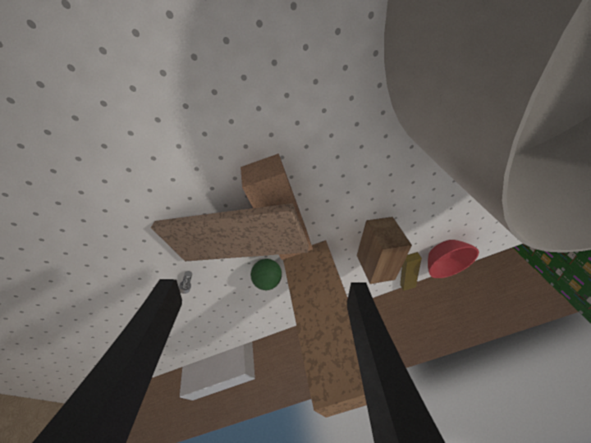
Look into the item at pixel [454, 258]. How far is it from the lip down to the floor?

1.9 cm

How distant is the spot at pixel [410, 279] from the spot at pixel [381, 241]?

14.7 cm

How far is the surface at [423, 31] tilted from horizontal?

89 deg

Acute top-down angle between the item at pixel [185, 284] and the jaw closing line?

68 deg

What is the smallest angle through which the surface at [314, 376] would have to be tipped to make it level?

90 deg

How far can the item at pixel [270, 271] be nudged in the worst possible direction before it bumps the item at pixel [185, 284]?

6.0 cm

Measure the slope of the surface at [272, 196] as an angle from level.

0 deg

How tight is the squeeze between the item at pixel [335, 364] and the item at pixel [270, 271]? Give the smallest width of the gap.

0.4 cm

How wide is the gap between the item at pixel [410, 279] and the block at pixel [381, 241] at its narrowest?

4.0 cm

